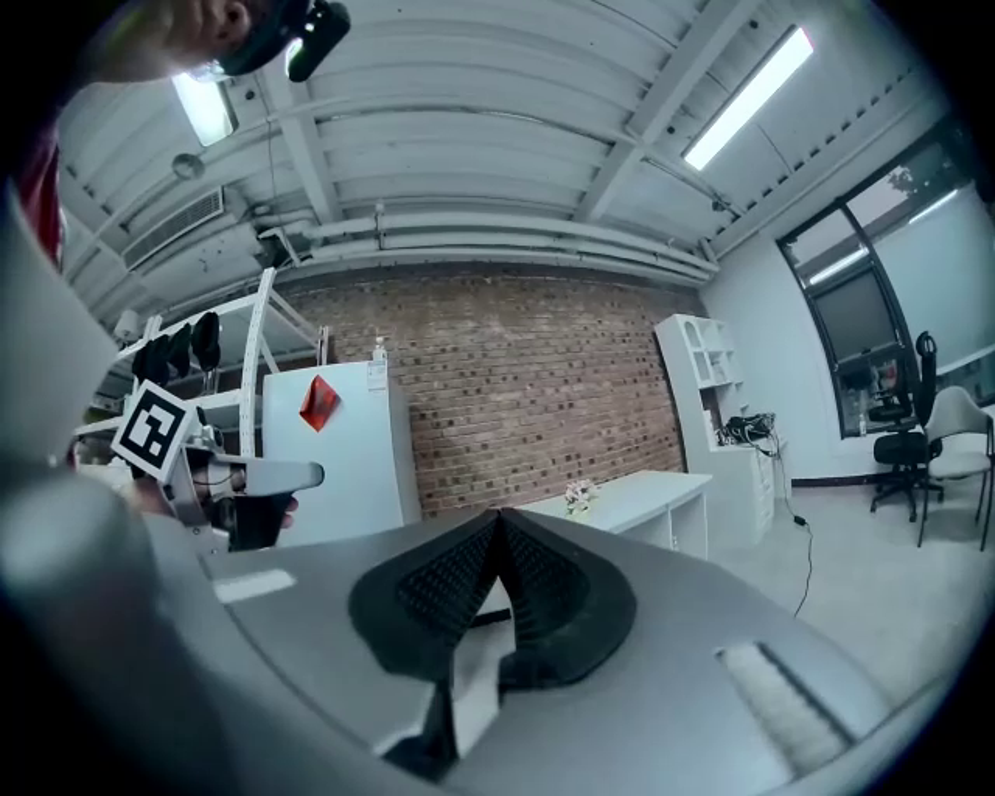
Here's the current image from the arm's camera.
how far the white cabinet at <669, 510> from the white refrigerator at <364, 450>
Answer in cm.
136.2
